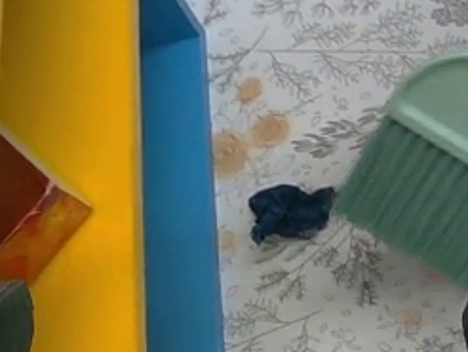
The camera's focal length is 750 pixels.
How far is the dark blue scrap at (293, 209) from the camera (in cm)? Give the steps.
Real size: about 3.6 cm
Opposite edges: (292, 184), (295, 237)
Apparent size = sqrt((295 - 292)^2 + (237 - 184)^2) = 53 px
Depth = focal length * real size / apparent size = 750 * 3.6 / 53 = 50.9 cm
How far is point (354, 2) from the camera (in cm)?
56.8
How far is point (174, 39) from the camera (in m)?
0.586
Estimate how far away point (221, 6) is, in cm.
60.3
